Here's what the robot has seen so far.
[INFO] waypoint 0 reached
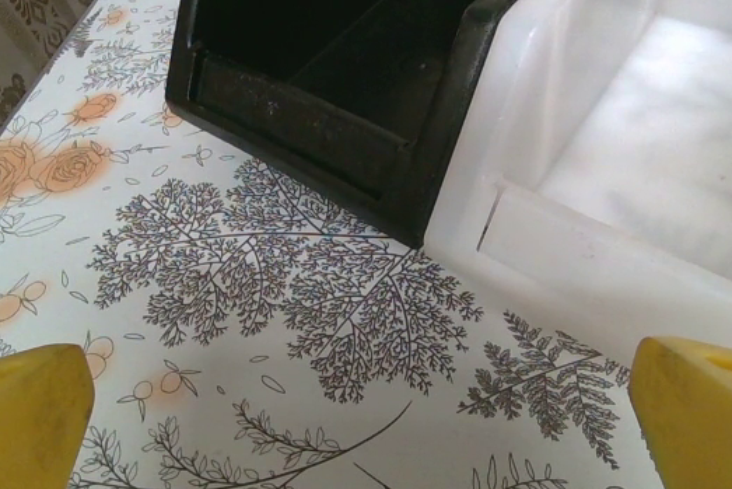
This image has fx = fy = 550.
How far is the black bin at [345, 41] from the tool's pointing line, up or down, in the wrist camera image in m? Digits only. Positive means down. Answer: -0.010
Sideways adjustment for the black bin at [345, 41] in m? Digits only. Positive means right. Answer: -0.005
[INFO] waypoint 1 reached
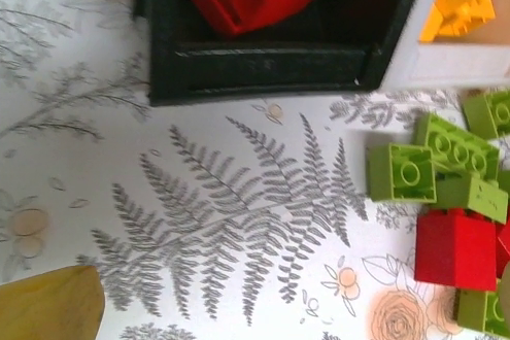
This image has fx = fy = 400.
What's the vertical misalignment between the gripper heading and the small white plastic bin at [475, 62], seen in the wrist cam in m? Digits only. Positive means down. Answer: -0.005
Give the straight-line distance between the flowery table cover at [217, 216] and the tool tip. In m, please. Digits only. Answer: 0.111
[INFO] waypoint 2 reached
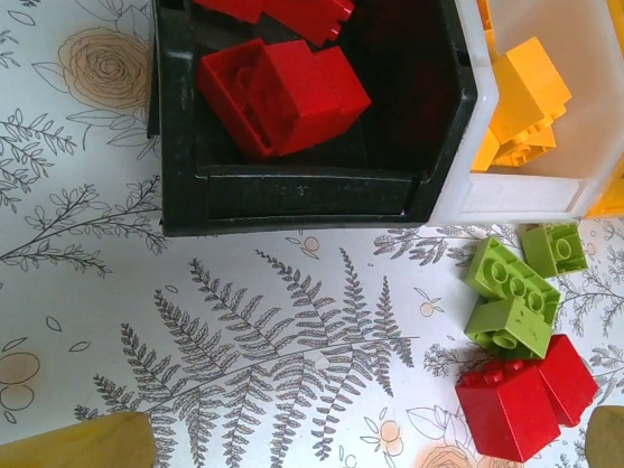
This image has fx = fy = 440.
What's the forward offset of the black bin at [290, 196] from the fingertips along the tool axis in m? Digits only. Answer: 0.101
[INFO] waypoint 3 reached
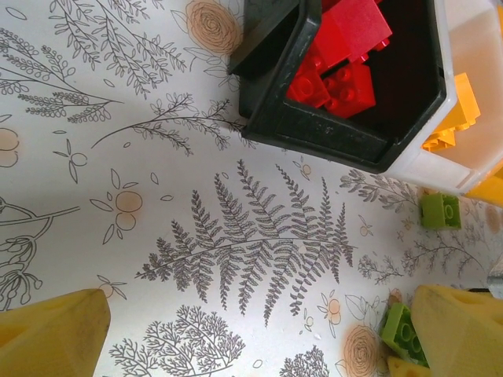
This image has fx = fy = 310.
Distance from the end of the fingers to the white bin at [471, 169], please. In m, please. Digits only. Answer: 0.269
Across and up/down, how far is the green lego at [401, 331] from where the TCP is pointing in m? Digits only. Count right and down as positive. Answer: (+0.109, +0.125)
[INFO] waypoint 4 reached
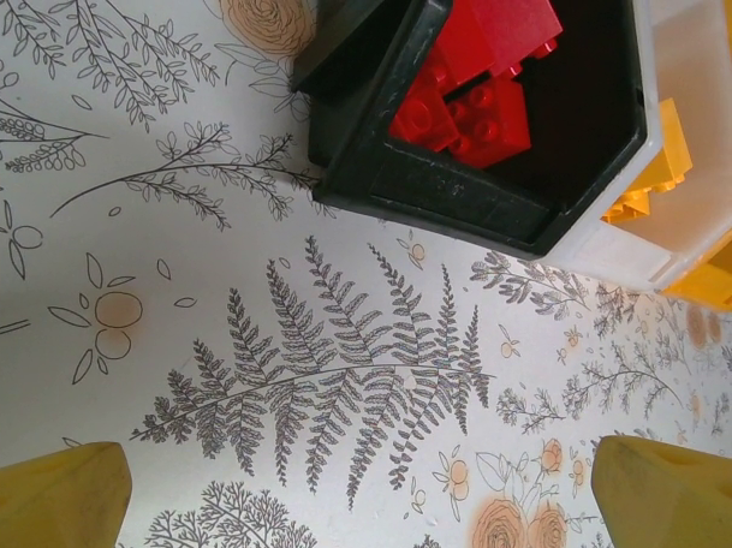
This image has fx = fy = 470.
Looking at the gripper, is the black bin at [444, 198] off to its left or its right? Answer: right
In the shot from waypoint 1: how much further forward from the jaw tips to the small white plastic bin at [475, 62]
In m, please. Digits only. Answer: 0.169
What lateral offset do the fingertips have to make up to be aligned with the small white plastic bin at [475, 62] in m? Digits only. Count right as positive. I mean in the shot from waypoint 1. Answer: +0.109
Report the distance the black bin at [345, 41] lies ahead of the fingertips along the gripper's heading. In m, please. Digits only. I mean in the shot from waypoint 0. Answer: 0.199
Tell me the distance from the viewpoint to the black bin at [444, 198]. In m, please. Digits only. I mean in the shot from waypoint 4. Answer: 0.172
